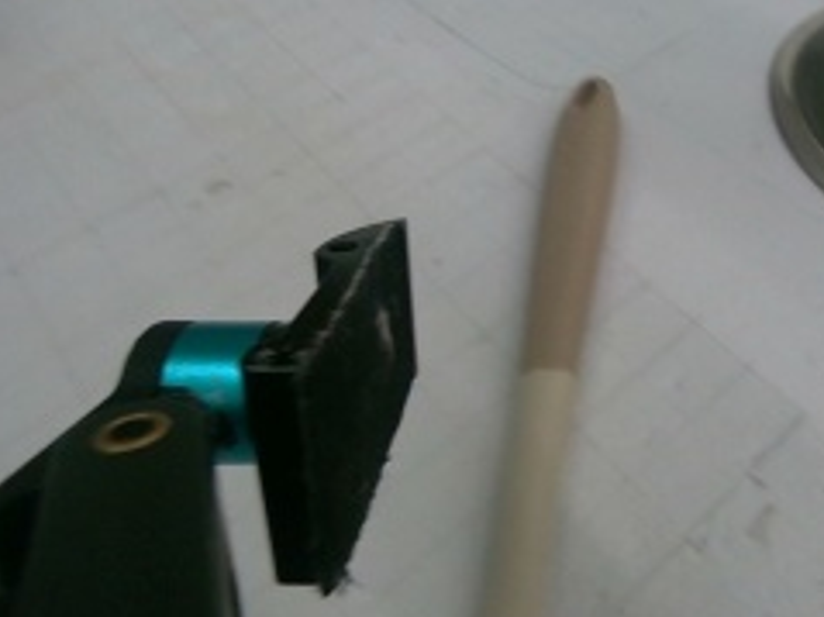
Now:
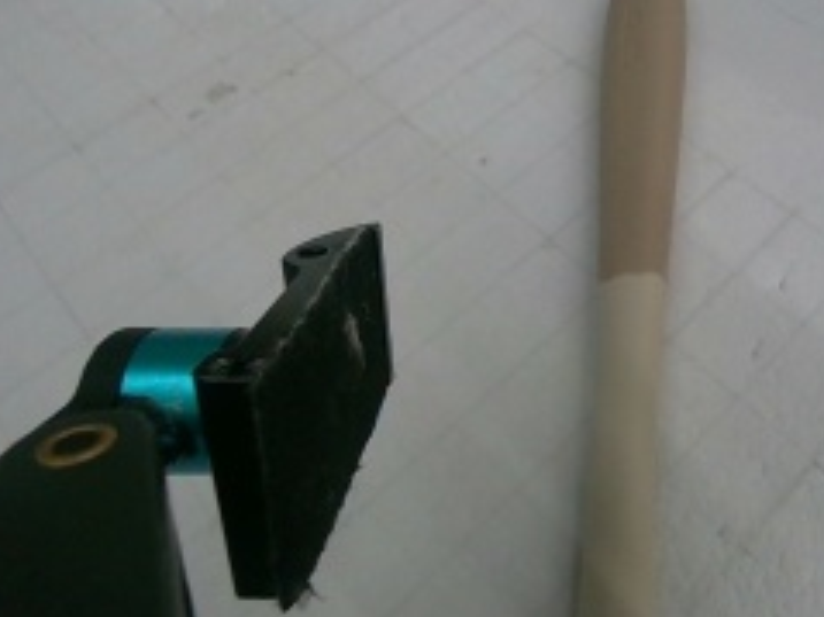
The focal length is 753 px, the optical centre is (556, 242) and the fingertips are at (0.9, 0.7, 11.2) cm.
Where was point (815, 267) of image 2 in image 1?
[708, 370]
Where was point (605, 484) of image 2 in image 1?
[504, 552]
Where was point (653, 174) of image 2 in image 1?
[574, 283]
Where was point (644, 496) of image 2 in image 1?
[540, 560]
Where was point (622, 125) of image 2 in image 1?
[553, 239]
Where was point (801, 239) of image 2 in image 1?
[699, 345]
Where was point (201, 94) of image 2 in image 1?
[202, 188]
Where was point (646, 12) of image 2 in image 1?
[583, 142]
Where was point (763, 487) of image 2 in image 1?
[640, 559]
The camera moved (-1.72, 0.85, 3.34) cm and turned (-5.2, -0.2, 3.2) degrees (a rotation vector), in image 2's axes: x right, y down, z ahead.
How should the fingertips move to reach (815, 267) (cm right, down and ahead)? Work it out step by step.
Same point in image 1: (708, 370)
Lens distortion: small
With the camera's turn undone = (708, 370) rotated by (5.2, 0.2, -3.2) degrees = (714, 292)
Shift in x = 714 - 815 = -101 px
Pixels from centre = 714 - 556 = 158 px
Depth = (focal length * move right - pixels from centre * move ahead) / shift = (753 * (-1.72) - 158 * 3.34) / (-101) = (-1295.16 - 527.72) / (-101) = -1822.88 / (-101) = 18.0 cm
Right of the camera = (x - centre x) * depth / focal length = (815 - 556) * 18.0 / 753 = 6.2 cm
Down from the camera = (y - centre y) * depth / focal length = (267 - 242) * 18.0 / 753 = 0.6 cm
Offset = (right, down, depth) - fingertips = (6.2, 0.6, 18.0) - (0.9, 0.7, 11.2) = (5.3, -0.1, 6.8) cm
If I closed now, would that point be between the fingertips? no
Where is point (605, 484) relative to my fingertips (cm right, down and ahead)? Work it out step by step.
Same point in image 1: (504, 552)
Lens distortion: small
With the camera's turn undone = (504, 552) rotated by (5.2, 0.2, -3.2) degrees = (523, 477)
Shift in x = 523 - 605 = -82 px
Pixels from centre = 523 - 556 = -33 px
Depth = (focal length * move right - pixels from centre * move ahead) / shift = (753 * (-1.72) - (-33) * 3.34) / (-82) = (-1295.16 - (-110.22)) / (-82) = -1184.94 / (-82) = 14.5 cm
Right of the camera = (x - centre x) * depth / focal length = (605 - 556) * 14.5 / 753 = 0.9 cm
Down from the camera = (y - centre y) * depth / focal length = (484 - 242) * 14.5 / 753 = 4.7 cm
Offset = (right, down, depth) - fingertips = (0.9, 4.7, 14.5) - (0.9, 0.7, 11.2) = (0.0, 4.0, 3.3) cm
If I closed now, would that point be between the fingertips? no
